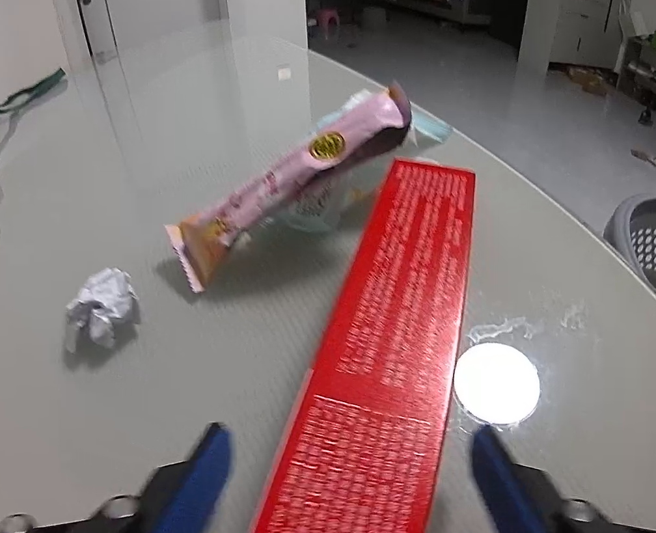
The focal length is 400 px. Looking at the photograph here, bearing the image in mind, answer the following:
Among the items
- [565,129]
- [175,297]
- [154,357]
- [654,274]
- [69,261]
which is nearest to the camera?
[154,357]

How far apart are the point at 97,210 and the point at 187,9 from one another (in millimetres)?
2301

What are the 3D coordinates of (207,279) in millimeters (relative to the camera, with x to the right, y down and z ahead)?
(-58, 5, 188)

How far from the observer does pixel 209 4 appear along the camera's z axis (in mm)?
1905

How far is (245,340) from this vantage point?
0.17 m

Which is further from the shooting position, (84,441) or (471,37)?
(471,37)

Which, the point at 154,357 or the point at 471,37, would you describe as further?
the point at 471,37

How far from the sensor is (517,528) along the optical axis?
65mm

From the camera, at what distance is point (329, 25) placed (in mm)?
3834

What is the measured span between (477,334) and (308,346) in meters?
0.07

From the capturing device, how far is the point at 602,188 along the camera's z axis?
1.58m

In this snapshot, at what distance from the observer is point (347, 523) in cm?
6.9

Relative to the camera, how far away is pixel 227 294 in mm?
188

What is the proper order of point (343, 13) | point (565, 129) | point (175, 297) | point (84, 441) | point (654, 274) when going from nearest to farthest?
1. point (84, 441)
2. point (175, 297)
3. point (654, 274)
4. point (565, 129)
5. point (343, 13)

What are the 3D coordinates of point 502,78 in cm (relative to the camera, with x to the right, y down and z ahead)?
(128.5, -148.7, 260.7)

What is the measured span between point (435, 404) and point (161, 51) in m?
0.78

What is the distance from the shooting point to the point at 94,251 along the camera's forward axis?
222 mm

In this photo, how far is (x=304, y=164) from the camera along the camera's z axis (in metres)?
0.17

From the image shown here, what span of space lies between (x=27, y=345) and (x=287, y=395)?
0.16m

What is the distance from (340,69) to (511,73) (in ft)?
10.03

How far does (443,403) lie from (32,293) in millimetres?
243

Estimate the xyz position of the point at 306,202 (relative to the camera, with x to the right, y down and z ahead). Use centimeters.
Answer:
(-1.0, -3.0, 18.7)

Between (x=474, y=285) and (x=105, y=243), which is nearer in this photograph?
(x=474, y=285)
